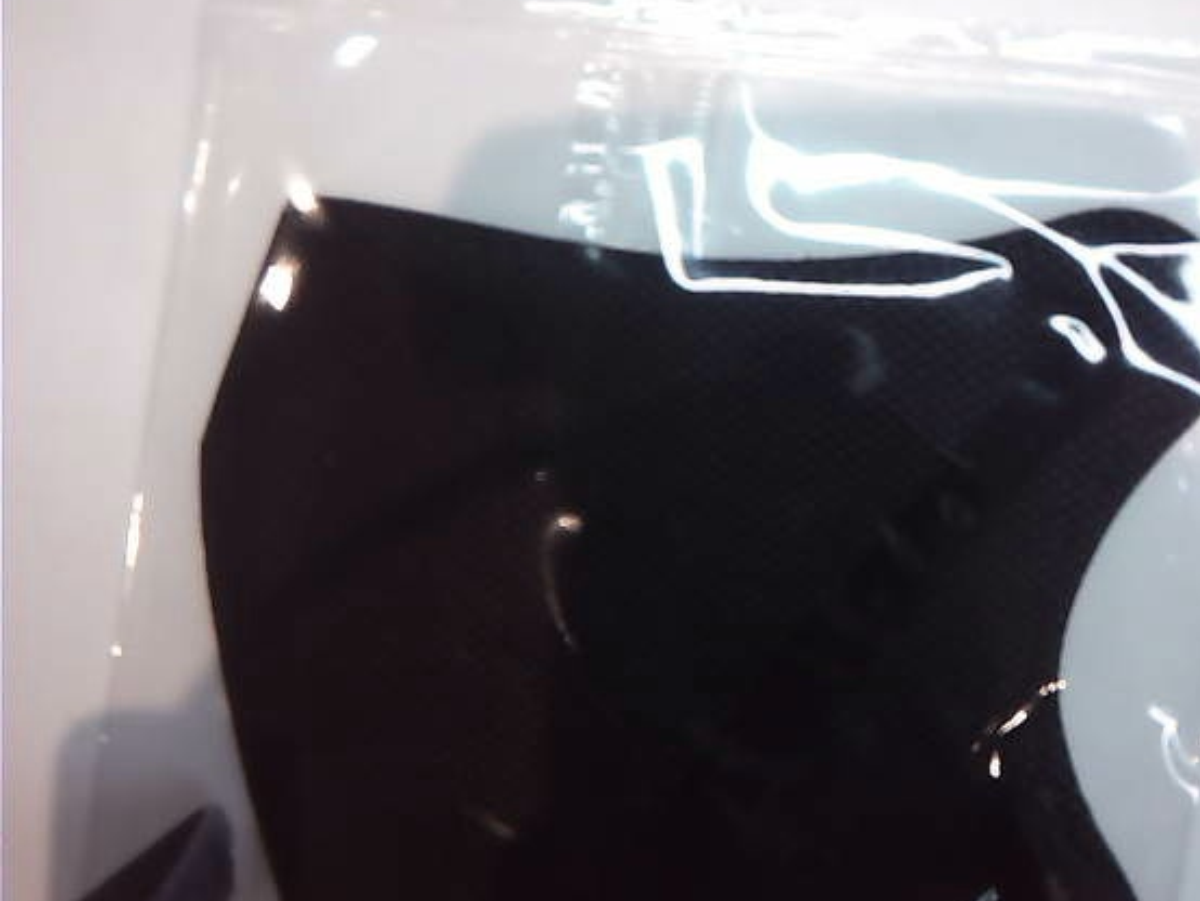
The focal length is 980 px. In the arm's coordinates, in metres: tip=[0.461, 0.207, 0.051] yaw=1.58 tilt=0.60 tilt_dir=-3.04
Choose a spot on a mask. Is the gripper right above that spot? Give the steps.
Mask: pixel (653, 648)
Spot straight below the gripper: (618, 819)
Offset right in the picture ≈ 0.003 m
Offset up in the picture ≈ 0.017 m
Picture right, in the arm's axes = (cos(yaw), sin(yaw)) = (cos(1.58), sin(1.58)) = (-0.009, 1.000)
Picture up, in the arm's axes = (-sin(yaw), cos(yaw)) = (-1.000, -0.009)
Move = offset right × picture right + offset up × picture up = 0.003 × (-0.009, 1.000) + 0.017 × (-1.000, -0.009) = (-0.017, 0.003) m
Goal = tip + move = (0.461, 0.207) + (-0.017, 0.003) = (0.444, 0.210) m
Distance to move = √((-0.017)² + 0.003²) = 0.017 m
Lined up (within 0.02 m)? 0.017 < 0.02, so yes
